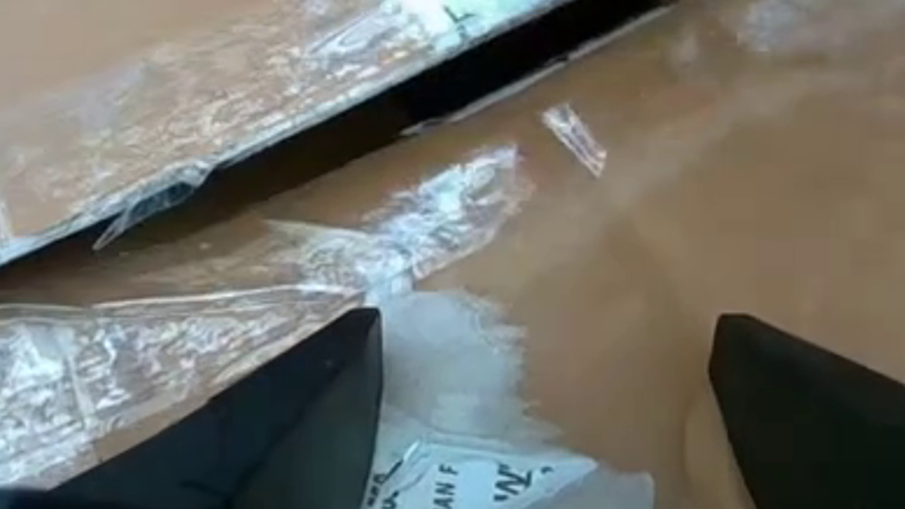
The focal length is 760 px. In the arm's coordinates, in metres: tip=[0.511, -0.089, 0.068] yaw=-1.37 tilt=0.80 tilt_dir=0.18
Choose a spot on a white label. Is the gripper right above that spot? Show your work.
White label: at (481, 489)
Going straight down, the gripper lands at: (533, 349)
Gap right in the picture ≈ -0.008 m
Gap up in the picture ≈ -0.020 m
Picture right, in the arm's axes = (cos(yaw), sin(yaw)) = (cos(-1.37), sin(-1.37)) = (0.199, -0.980)
Picture up, in the arm's axes = (-sin(yaw), cos(yaw)) = (0.980, 0.199)
Move = gap right * picture right + gap up * picture up = -0.008 * (0.199, -0.980) + (-0.020) * (0.980, 0.199) = (-0.021, 0.004) m
Target = tip + move = (0.511, -0.089) + (-0.021, 0.004) = (0.490, -0.085) m
Distance to move = sqrt((-0.021)^2 + 0.004^2) = 0.021 m
Lined up (within 0.02 m)? 0.021 >= 0.02, so no
